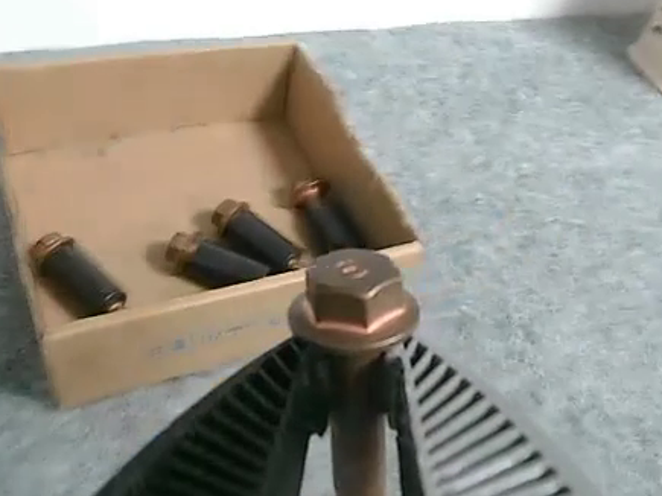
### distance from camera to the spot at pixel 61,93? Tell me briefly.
The spot at pixel 61,93 lies at roughly 34.2 cm from the camera.

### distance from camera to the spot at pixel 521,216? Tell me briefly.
The spot at pixel 521,216 lies at roughly 39.6 cm from the camera.

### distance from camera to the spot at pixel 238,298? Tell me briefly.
The spot at pixel 238,298 lies at roughly 26.7 cm from the camera.

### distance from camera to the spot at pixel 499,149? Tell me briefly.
The spot at pixel 499,149 lies at roughly 43.3 cm from the camera.

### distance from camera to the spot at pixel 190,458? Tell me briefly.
The spot at pixel 190,458 lies at roughly 9.9 cm from the camera.

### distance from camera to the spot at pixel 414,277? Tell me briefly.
The spot at pixel 414,277 lies at roughly 35.1 cm from the camera.

